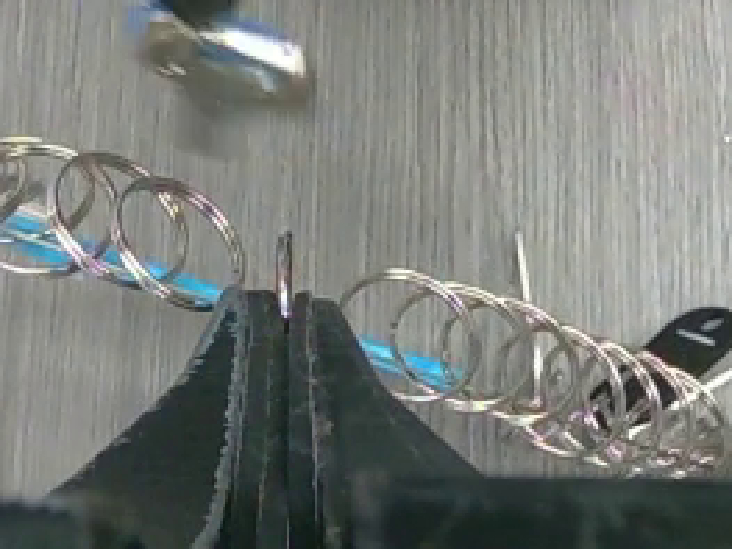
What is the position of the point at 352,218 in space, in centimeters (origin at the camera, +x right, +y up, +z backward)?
(-0.4, 1.7, -32.6)

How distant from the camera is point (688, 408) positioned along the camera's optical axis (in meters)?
0.30

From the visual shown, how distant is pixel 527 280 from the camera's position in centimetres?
31.5

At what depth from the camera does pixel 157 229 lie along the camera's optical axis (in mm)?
332

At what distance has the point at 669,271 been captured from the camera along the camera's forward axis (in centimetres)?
30.9

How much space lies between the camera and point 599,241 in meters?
0.31

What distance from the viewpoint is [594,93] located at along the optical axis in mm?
319

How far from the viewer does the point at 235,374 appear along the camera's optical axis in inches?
4.33

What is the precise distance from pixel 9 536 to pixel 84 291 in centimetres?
31.3

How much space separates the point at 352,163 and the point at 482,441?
0.09 metres

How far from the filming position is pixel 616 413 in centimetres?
30.2

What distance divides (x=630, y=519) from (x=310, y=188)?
0.30 meters

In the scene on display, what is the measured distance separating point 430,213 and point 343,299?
0.117 feet

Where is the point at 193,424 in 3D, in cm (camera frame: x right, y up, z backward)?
(-1.5, -1.3, -9.6)

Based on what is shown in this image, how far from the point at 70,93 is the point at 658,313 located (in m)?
0.19

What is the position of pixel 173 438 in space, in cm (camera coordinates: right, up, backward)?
(-1.6, -1.4, -9.4)

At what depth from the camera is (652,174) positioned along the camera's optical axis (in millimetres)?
313
